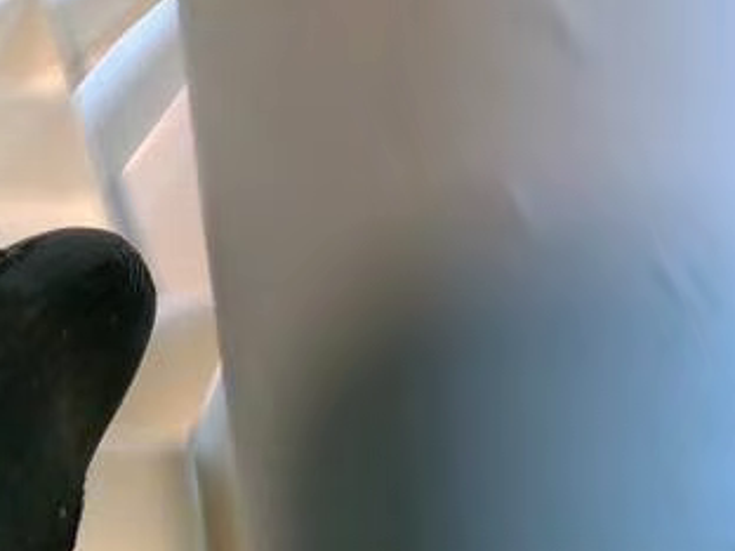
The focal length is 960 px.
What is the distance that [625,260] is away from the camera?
52 millimetres

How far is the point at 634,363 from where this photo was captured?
0.054m

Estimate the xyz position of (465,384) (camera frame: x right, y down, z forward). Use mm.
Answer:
(5, 6, 54)

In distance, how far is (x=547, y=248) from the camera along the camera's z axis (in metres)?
0.051

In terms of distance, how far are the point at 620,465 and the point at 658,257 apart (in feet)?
0.041

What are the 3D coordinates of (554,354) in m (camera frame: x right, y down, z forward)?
(0.010, 0.004, 0.053)

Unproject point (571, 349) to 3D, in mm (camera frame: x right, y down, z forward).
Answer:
(11, 4, 53)

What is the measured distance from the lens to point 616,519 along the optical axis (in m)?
0.058

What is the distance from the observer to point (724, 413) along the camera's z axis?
0.056 meters

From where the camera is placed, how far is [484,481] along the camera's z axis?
56 mm

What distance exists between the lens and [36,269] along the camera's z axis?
0.081 meters

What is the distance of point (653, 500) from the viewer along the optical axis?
0.058m

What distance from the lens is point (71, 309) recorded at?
81 millimetres

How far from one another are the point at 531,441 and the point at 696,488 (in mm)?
11
